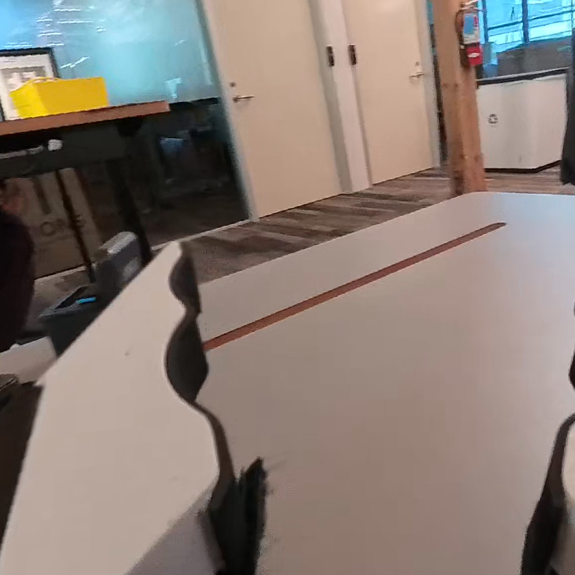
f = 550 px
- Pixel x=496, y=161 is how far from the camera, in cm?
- 457 centimetres.
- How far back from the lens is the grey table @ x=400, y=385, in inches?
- 13 inches.
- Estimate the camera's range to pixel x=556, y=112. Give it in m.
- 4.28 metres.
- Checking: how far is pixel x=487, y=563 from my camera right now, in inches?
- 8 inches.
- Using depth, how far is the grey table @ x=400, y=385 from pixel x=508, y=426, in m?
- 0.08 metres.
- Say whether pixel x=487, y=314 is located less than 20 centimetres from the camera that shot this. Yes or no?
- No.
